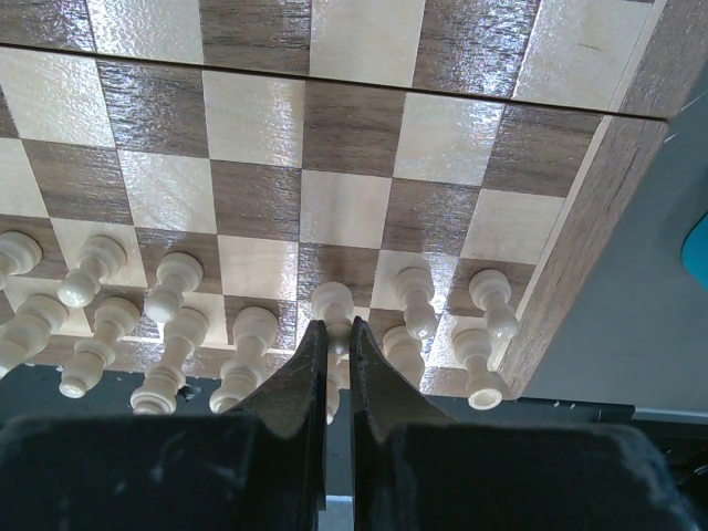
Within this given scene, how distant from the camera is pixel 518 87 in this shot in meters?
0.129

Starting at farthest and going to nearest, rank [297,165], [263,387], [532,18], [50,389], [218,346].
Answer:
1. [50,389]
2. [218,346]
3. [297,165]
4. [532,18]
5. [263,387]

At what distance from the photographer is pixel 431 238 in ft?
0.529

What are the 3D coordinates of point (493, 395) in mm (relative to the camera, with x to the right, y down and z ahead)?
(54, 49, 168)

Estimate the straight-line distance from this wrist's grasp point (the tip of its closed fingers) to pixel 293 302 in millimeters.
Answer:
40

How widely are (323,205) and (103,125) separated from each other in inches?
2.95

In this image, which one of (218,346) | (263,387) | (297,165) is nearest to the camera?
(263,387)

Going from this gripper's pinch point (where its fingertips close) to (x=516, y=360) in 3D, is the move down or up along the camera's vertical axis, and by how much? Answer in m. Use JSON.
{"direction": "down", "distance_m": 0.022}

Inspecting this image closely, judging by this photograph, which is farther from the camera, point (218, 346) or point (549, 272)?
point (218, 346)

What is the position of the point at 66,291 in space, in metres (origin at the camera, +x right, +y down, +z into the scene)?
(-0.097, 0.008, 0.145)

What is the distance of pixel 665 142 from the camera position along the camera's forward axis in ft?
0.541

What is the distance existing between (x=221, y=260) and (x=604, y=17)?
14.6 centimetres

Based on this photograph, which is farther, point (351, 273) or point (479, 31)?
point (351, 273)

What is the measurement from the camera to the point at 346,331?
133 millimetres

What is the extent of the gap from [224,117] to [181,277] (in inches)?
2.43

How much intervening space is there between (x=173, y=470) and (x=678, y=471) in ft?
1.176

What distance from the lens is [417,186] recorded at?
0.488 feet

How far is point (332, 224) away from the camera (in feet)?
0.519

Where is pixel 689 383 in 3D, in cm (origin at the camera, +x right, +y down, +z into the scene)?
(19.5, 6.6, 24.9)

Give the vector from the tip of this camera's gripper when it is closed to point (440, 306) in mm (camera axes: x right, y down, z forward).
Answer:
(40, -4, 33)

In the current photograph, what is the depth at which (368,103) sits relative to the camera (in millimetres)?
132

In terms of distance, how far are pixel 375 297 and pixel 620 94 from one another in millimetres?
108

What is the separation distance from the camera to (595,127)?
13.6 centimetres

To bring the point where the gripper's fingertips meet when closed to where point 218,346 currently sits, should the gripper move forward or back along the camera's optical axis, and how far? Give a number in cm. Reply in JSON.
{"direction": "forward", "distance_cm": 5.0}

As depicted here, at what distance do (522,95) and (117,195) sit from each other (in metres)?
0.139

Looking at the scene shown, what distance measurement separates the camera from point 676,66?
0.125 m
